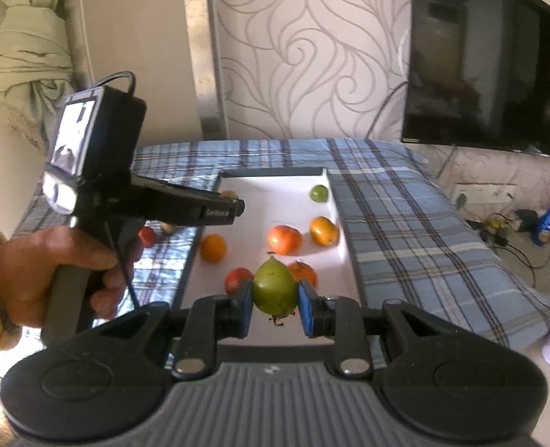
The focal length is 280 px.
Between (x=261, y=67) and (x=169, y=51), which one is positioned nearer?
(x=169, y=51)

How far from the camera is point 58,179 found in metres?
0.128

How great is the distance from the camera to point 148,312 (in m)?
0.078

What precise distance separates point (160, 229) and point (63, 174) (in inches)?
10.72

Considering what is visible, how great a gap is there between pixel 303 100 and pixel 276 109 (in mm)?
74

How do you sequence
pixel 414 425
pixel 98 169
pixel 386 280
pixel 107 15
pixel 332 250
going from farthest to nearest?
pixel 107 15 → pixel 332 250 → pixel 386 280 → pixel 98 169 → pixel 414 425

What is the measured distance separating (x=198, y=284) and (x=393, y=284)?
21.5 cm

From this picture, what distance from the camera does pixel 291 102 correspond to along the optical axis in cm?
66.9

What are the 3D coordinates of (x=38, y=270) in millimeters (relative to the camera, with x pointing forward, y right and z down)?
(130, -151, 31)

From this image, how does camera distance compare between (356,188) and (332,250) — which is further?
(356,188)

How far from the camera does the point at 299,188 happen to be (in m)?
0.441

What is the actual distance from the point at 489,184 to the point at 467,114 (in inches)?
14.91

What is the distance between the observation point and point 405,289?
11.04 inches

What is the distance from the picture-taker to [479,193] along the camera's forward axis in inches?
32.32

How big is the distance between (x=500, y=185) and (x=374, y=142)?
0.666 meters

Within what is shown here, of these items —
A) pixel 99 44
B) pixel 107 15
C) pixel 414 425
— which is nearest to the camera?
pixel 414 425

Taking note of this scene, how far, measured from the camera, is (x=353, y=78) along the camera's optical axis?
0.624 metres

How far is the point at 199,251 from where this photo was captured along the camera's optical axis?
1.044 ft

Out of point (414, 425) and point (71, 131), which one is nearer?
point (414, 425)

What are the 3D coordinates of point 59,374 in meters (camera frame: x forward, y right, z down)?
(0.042, -0.049, 0.035)

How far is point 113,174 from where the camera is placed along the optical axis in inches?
5.47

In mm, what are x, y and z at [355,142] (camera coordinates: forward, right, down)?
(576, 175, -175)

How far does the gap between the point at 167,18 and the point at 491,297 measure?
0.779 meters
